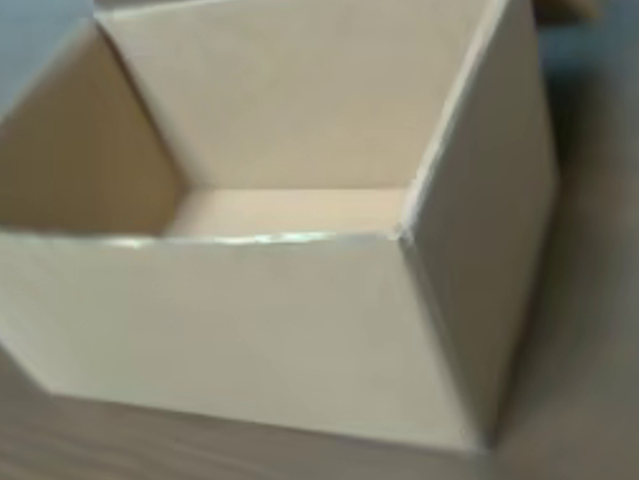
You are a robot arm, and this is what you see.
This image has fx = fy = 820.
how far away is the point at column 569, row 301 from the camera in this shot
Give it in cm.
Approx. 29.1 centimetres
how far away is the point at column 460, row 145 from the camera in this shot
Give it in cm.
Approx. 22.8 centimetres
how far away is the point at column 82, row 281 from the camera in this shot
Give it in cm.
Approx. 25.4 centimetres
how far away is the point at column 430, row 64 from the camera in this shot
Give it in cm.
Approx. 31.2 centimetres
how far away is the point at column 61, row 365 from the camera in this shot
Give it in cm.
Approx. 31.0 centimetres
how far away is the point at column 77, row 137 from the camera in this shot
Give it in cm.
Approx. 34.9 centimetres
